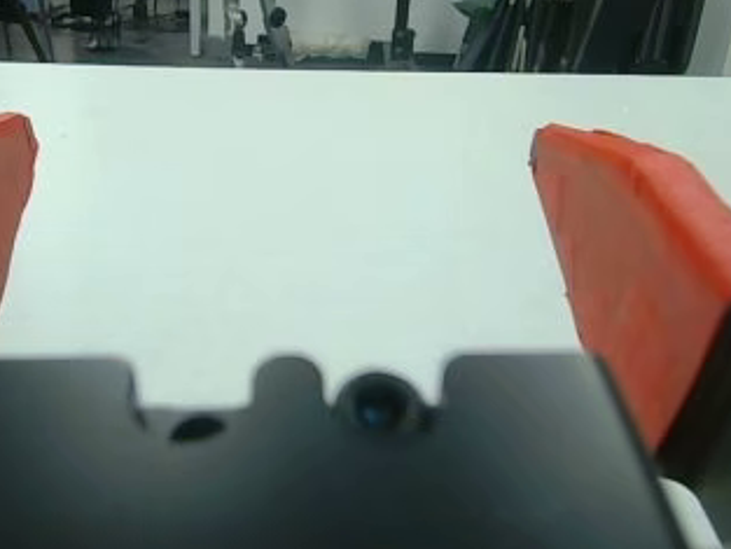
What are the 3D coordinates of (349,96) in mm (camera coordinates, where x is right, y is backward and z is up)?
(-14, -633, 162)

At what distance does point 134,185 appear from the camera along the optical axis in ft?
1.341

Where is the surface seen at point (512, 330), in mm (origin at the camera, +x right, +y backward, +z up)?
(59, -296, -22)

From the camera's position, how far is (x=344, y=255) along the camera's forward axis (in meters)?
0.344

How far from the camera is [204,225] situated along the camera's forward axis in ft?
1.202

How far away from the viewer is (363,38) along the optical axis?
11.932ft

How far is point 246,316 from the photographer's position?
0.950 ft

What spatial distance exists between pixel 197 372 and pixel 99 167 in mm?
239

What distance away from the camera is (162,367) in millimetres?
253

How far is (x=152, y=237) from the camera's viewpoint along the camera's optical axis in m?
0.350

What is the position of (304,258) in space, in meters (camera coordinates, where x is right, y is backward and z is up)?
(-0.030, -0.341, 0.008)

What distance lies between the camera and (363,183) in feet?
1.432

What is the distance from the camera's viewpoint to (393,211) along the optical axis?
0.401 metres
